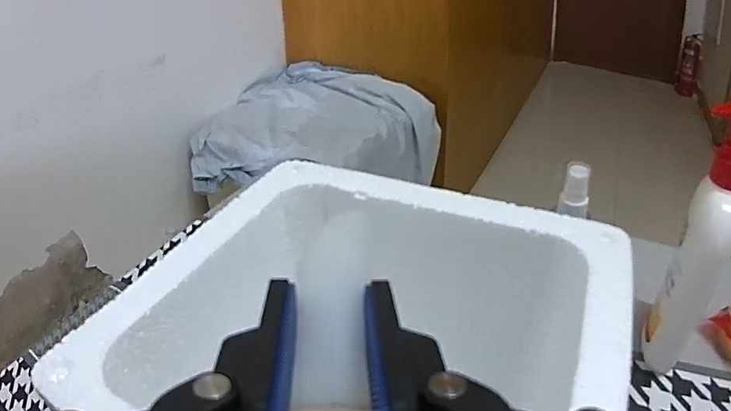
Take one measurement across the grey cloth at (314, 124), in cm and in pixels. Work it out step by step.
Real size ≈ 68.5 cm
Opposite edges: (199, 129), (436, 119)
Size in the image = √((436 - 199)² + (129 - 119)²) = 237 px
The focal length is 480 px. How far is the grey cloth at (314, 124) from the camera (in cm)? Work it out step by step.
Depth = focal length · real size / size in the image = 480 · 68.5 / 237 = 138.7 cm
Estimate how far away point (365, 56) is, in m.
1.494
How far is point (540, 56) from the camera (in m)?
2.936
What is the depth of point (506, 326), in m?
0.213
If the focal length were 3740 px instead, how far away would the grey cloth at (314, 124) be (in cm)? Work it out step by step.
Depth = focal length · real size / size in the image = 3740 · 68.5 / 237 = 1081.0 cm
